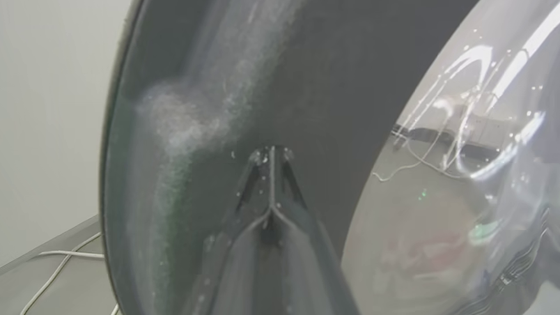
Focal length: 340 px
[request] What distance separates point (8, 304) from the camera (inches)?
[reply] 31 in
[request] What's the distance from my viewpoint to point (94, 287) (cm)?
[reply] 79 cm
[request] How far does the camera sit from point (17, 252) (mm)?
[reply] 777 mm
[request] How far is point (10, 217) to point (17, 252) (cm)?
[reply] 11 cm
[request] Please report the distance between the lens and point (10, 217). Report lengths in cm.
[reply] 72 cm
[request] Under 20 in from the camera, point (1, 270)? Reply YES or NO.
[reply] NO
